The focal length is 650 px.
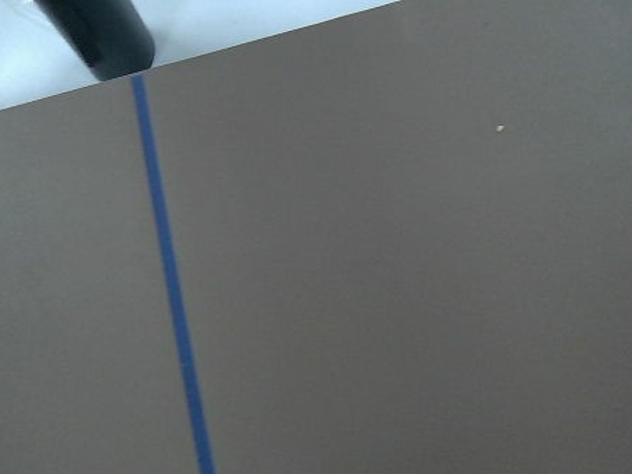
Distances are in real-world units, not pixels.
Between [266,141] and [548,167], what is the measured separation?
19.8 cm

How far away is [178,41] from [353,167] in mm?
211

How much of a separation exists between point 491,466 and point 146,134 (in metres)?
0.337

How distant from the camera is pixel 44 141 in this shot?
50.4 centimetres

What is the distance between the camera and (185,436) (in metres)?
0.426

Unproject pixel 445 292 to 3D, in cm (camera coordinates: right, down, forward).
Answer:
(8.5, 3.7, 43.7)

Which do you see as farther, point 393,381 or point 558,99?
point 558,99

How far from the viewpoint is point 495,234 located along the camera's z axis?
445 millimetres

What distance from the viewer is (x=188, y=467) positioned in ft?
1.377

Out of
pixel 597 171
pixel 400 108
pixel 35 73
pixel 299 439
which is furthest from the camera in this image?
pixel 35 73

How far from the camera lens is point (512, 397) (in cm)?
41.2

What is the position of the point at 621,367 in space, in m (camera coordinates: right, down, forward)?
(0.187, 0.080, 0.410)

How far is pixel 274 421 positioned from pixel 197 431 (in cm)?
5.2

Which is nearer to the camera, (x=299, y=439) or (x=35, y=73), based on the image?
(x=299, y=439)

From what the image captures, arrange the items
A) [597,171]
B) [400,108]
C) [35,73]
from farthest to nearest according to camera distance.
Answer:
1. [35,73]
2. [400,108]
3. [597,171]

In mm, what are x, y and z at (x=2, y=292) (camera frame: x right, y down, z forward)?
(-234, 42, 470)

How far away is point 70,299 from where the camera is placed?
0.463 metres

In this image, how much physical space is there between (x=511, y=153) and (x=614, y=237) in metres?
0.087

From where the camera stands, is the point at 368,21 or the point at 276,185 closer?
the point at 276,185

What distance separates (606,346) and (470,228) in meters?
0.111

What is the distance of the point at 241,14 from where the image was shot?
22.28 inches

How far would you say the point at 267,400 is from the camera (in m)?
0.427

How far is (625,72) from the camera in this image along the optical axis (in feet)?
1.542
